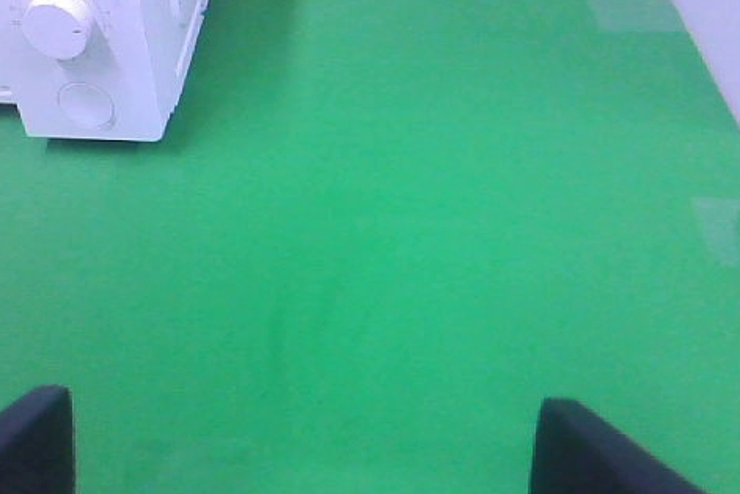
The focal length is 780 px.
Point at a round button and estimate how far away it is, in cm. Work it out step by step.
Pixel: (85, 104)
Edges: (58, 105), (113, 105)
Size in pixels = 113 − 58 = 55 px
True size ≈ 3.5 cm
Distance = focal length × true size ÷ size in pixels = 780 × 3.5 ÷ 55 = 49.6 cm
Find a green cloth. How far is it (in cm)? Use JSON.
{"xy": [445, 195], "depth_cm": 51.0}
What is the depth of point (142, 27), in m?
0.46
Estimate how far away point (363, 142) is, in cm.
54.7
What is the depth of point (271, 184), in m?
0.52
